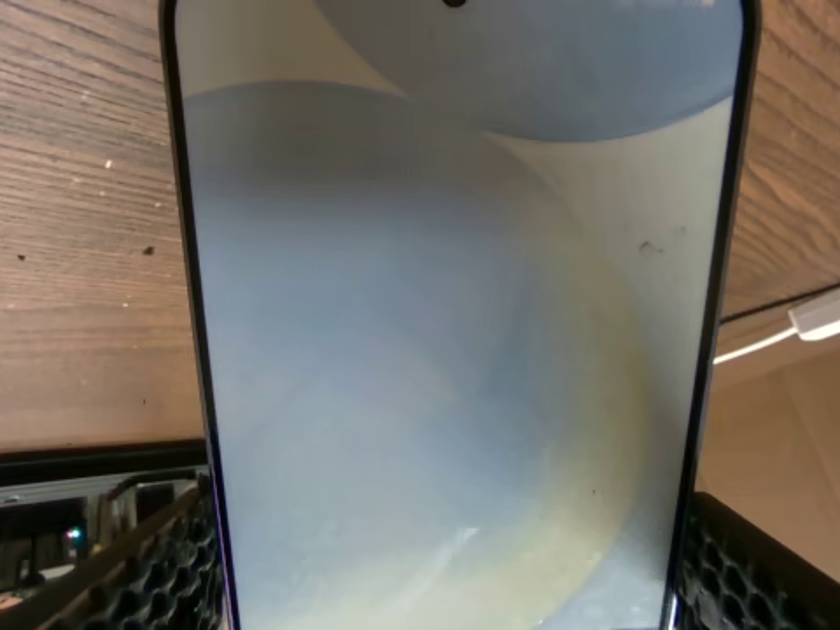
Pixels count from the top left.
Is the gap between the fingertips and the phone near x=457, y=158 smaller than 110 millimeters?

yes

